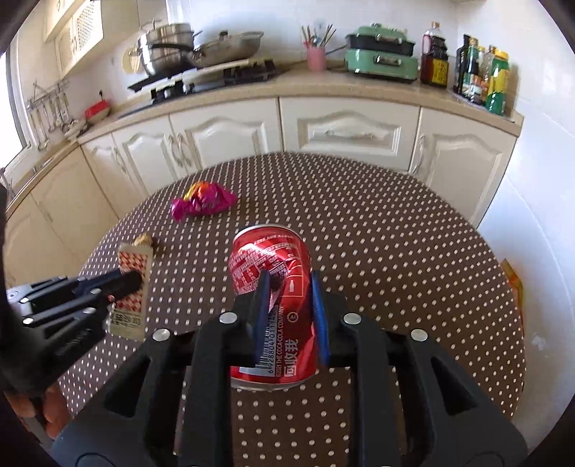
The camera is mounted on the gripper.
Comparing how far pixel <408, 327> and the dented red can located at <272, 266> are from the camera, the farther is pixel <408, 327>.
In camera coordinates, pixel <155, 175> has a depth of 86.5 cm.
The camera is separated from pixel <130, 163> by 83.8 cm.
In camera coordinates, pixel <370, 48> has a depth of 48.9 cm.
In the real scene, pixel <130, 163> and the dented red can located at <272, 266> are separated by 107.1 cm, point to point.
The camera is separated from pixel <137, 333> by 13.5 cm.
